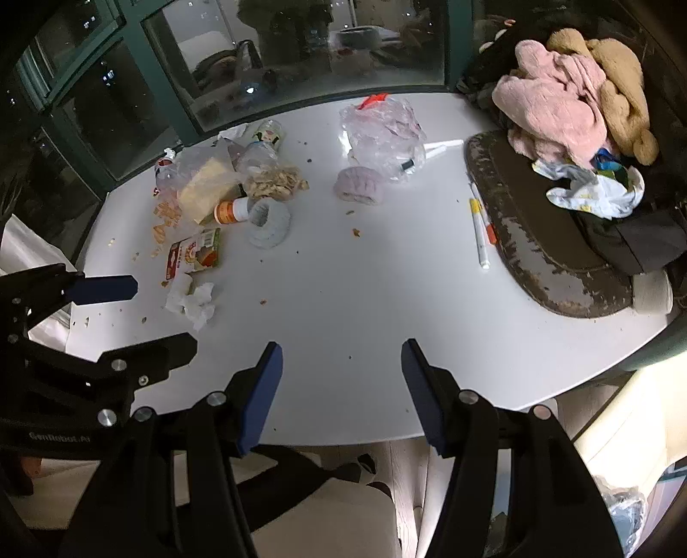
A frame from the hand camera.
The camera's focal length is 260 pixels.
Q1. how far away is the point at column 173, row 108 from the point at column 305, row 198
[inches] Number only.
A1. 23.3

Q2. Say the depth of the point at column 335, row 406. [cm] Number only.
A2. 27.4

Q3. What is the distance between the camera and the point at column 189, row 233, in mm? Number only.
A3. 452

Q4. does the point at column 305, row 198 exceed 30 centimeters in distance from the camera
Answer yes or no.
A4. Yes.

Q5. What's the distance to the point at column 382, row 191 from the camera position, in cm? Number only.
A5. 41.3

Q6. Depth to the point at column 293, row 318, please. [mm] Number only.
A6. 335

